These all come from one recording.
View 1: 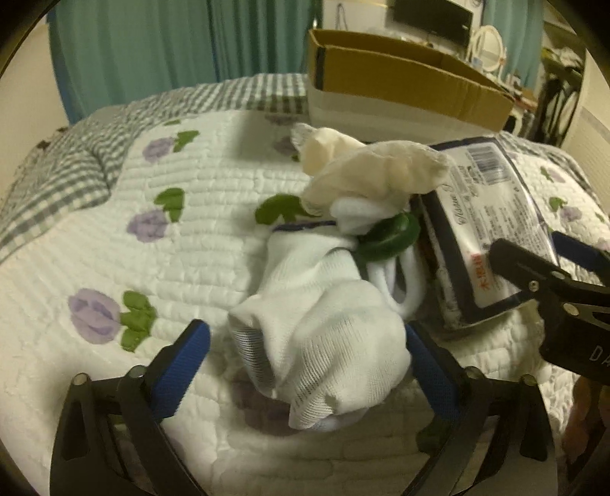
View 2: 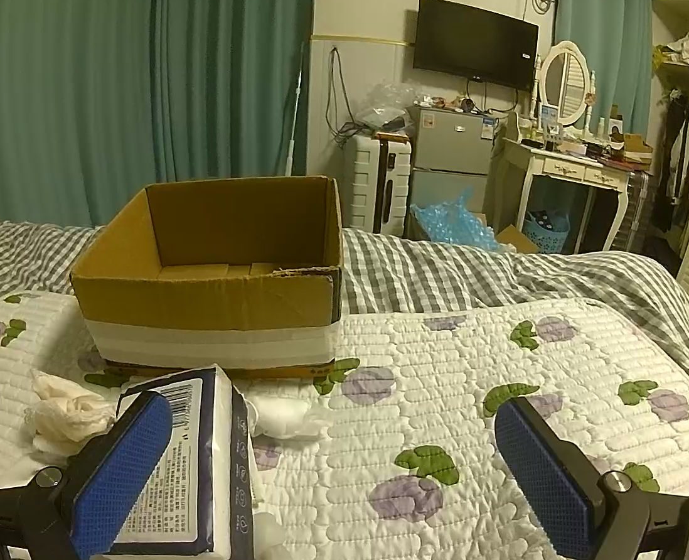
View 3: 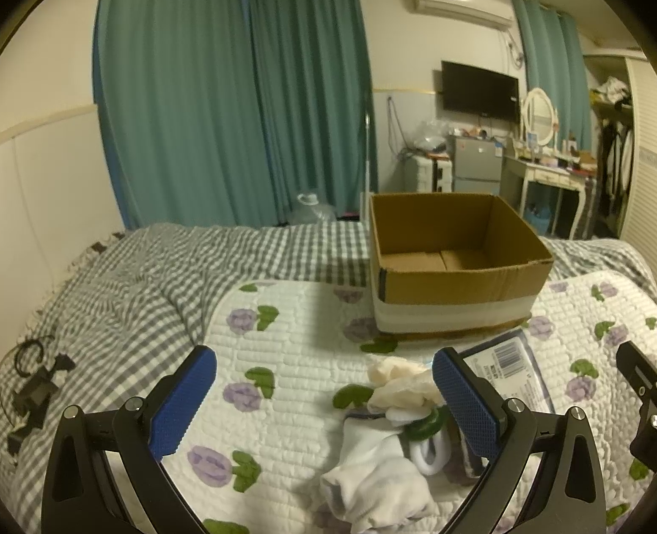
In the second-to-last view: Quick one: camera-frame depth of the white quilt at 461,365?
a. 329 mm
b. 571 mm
a.
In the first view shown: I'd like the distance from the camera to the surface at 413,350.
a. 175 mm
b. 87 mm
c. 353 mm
b.
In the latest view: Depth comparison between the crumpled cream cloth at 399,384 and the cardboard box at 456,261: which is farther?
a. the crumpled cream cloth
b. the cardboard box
b.
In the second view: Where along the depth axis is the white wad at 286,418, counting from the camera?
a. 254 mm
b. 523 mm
a.
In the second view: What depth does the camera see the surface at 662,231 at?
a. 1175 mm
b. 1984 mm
b.
